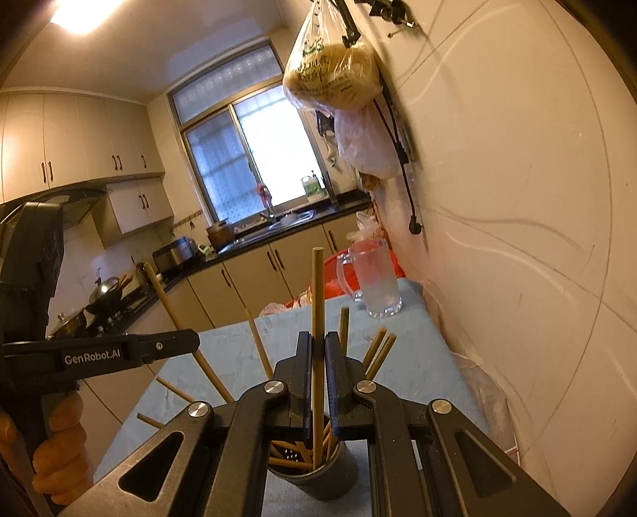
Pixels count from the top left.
What's farther from the viewpoint: point (396, 311) or point (125, 303)? point (125, 303)
Can you tell if point (276, 165) is closer to the camera than point (442, 152)? True or false? false
Figure out the depth difference between point (276, 231) and the closer point (288, 434)
(in mm) 1545
What is the true 3D distance from point (396, 311) to point (288, 434) (mm)? 462
